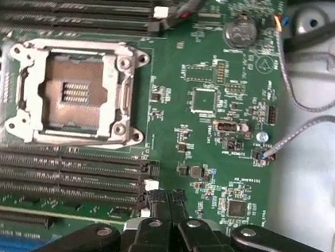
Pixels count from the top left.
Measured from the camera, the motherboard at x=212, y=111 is 222mm away.
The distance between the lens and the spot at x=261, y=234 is 104mm.
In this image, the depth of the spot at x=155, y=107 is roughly 223mm.
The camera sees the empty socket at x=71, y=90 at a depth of 221mm.
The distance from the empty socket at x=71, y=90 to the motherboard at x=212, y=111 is 102mm.
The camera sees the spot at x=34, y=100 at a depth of 217mm.
